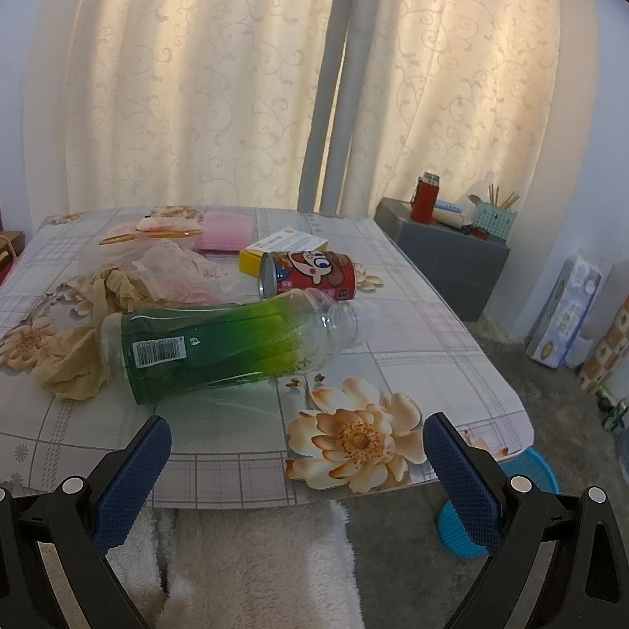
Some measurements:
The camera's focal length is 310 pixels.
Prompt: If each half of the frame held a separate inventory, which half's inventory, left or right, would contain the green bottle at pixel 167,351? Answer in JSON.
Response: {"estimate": "left"}

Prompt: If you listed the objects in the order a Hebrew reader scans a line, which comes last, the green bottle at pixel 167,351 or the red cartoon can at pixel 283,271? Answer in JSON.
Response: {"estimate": "the green bottle"}

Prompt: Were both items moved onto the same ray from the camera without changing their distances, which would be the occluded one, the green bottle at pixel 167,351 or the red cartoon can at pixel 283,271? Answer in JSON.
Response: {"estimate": "the red cartoon can"}

